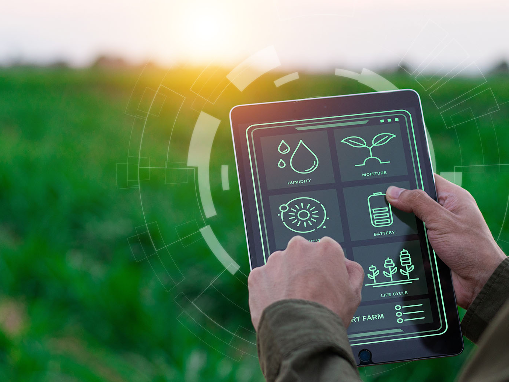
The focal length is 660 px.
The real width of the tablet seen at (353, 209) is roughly 18.5 centimetres.
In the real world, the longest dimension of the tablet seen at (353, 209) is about 26.5 centimetres.
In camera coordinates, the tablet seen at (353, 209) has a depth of 58.9 centimetres.
